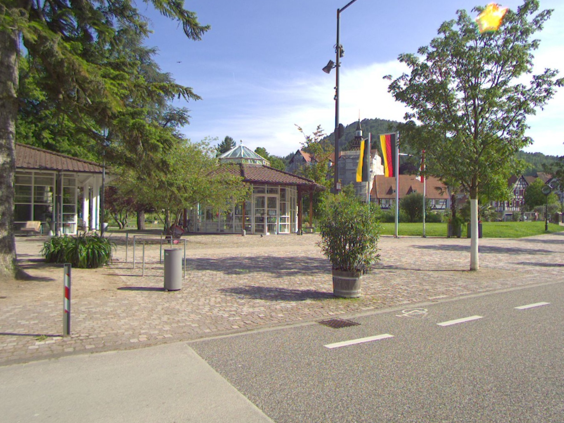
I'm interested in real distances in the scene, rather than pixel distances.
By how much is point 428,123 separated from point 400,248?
6087 millimetres

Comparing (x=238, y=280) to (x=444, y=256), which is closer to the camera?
(x=238, y=280)

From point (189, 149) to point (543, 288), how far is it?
1343cm

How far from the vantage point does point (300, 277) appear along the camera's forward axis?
9.76 meters

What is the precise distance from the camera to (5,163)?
8.17 metres

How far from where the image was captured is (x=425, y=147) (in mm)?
11646

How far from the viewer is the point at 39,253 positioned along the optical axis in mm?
11556

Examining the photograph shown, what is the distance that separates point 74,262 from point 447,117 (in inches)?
408

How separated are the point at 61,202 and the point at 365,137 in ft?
66.3

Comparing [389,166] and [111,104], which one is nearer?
[111,104]

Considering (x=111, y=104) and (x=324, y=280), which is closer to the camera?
(x=111, y=104)

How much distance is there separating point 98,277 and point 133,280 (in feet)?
2.46

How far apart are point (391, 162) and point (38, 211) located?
2236 cm

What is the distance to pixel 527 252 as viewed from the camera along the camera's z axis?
54.8 ft

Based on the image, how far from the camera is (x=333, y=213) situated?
26.2ft

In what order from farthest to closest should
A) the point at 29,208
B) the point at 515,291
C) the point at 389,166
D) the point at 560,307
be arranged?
the point at 389,166 → the point at 29,208 → the point at 515,291 → the point at 560,307

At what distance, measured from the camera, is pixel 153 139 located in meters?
8.16

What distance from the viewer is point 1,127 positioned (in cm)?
813

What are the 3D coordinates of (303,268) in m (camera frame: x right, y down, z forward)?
(0.56, 1.46, 10.81)

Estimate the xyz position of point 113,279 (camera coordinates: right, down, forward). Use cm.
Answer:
(-365, 140, 861)

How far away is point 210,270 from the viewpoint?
10092 mm

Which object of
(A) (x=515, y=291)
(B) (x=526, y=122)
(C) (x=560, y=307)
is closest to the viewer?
(C) (x=560, y=307)

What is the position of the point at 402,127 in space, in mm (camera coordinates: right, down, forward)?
(3281, -2195, 11252)
